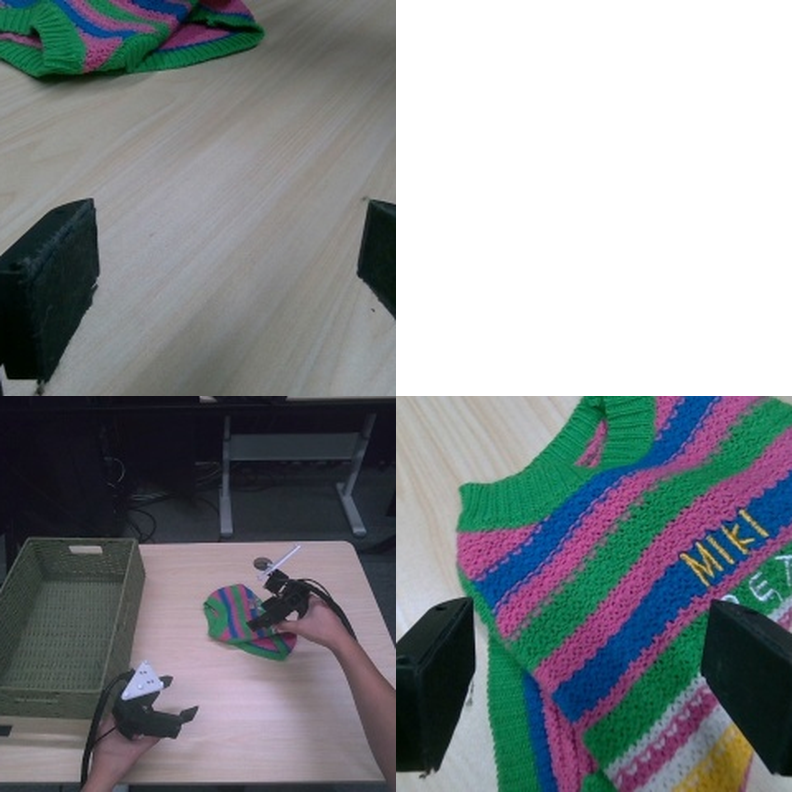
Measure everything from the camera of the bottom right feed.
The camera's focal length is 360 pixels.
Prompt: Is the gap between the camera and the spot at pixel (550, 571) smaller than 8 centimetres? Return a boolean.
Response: False

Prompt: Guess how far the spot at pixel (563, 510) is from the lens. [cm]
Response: 15.3 centimetres.

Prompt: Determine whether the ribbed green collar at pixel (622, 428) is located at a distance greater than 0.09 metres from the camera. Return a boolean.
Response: True

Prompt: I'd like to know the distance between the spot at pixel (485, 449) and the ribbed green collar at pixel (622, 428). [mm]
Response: 75 millimetres.

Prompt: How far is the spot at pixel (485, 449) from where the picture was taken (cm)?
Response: 19.1 centimetres.

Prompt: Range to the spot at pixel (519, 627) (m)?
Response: 0.142 metres.

